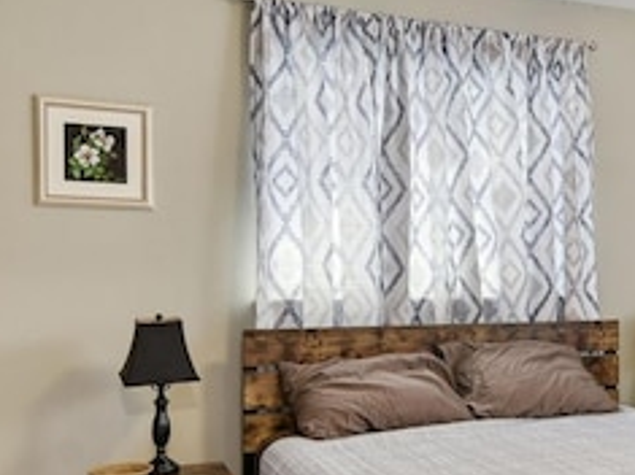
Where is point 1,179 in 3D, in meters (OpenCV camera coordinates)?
(-1.13, -0.20, 2.86)

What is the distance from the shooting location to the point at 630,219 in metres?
3.65

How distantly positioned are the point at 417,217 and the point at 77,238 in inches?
54.9

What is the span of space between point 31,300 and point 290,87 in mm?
1298

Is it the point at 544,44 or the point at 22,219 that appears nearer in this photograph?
the point at 22,219

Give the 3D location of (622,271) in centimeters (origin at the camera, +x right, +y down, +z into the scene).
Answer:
(160, 18, 361)

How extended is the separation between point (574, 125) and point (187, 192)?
184 centimetres

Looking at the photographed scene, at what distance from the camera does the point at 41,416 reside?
2834mm

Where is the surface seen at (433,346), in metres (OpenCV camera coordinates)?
(0.53, 0.49, 3.16)

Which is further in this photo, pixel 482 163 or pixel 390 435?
pixel 482 163

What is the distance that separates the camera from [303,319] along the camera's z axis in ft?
9.98

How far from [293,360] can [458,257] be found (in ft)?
2.94

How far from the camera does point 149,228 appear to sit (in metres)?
2.99

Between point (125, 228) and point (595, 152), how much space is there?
2.29m

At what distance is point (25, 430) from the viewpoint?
2.82 metres

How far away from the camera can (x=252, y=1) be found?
10.2 feet

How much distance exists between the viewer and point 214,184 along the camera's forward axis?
3080 millimetres

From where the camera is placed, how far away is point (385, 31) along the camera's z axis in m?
3.25

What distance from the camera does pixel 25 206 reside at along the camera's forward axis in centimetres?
287

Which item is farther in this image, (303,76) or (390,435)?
(303,76)

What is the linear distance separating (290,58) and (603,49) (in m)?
1.68
